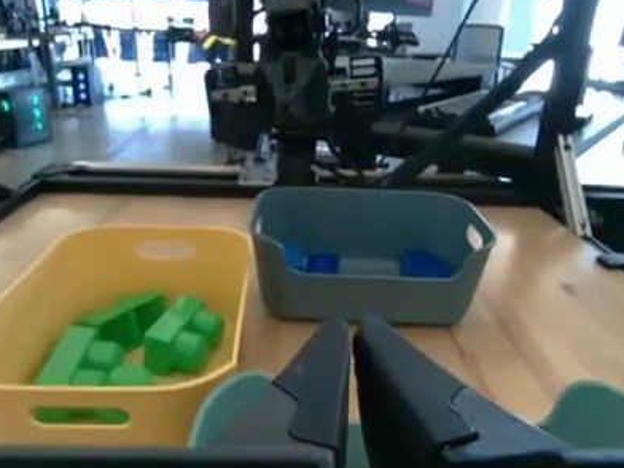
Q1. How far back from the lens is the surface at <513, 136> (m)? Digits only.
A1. 0.885

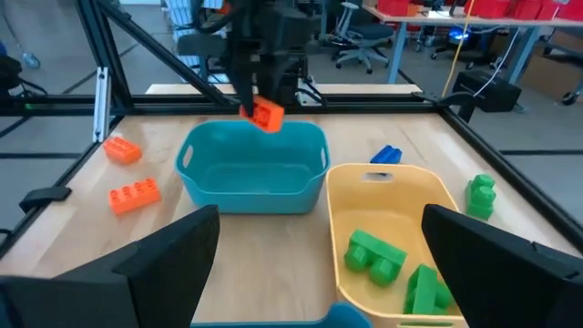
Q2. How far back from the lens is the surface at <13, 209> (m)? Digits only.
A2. 1.487

